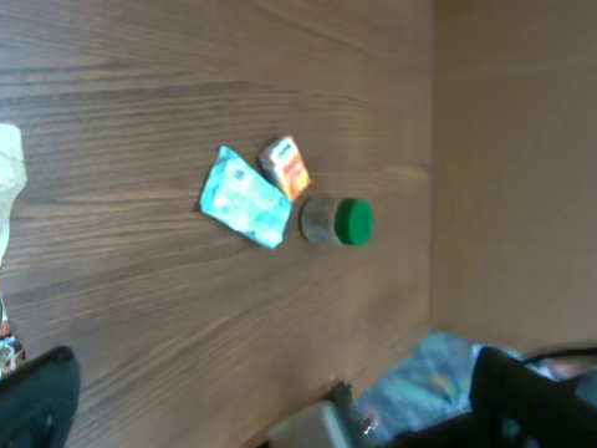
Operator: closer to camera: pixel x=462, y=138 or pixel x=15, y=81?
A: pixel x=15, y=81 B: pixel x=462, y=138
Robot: A: pixel x=15, y=81
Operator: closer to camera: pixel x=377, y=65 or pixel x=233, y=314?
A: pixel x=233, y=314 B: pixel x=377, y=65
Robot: A: pixel x=233, y=314
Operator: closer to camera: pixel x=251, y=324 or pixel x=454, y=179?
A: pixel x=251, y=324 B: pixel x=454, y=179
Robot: A: pixel x=251, y=324
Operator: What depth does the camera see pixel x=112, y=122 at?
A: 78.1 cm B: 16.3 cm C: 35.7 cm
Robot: C: 35.7 cm
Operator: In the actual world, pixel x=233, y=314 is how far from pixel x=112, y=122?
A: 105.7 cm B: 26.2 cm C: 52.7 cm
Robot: B: 26.2 cm
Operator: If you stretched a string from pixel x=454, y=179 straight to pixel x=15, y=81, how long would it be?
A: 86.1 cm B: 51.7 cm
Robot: A: 86.1 cm
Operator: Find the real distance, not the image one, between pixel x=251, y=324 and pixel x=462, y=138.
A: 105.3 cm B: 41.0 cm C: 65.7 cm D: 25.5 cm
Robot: C: 65.7 cm
